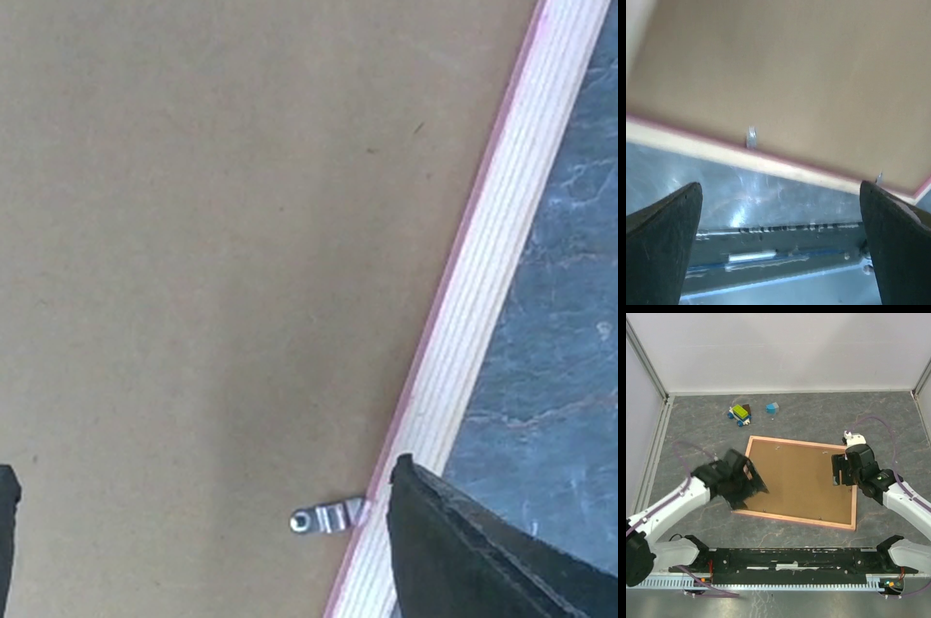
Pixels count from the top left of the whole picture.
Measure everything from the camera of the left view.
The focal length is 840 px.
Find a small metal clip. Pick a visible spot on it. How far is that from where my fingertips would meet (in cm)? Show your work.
Where the fingertips would meet: pixel (200, 482), depth ≈ 15.0 cm
Small metal clip: pixel (330, 516), depth ≈ 24.6 cm
Ahead = object depth − fingertip depth = 24.6 − 15.0 = 9.6 cm
Right of the fingertips ≈ 3.7 cm
Down from the fingertips ≈ 2.1 cm
Distance = √(ahead² + right² + down²) = √(9.6² + 3.7² + 2.1²) = 10.5 cm
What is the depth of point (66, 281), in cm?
24.2
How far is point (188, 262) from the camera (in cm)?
24.1
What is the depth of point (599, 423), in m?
0.24
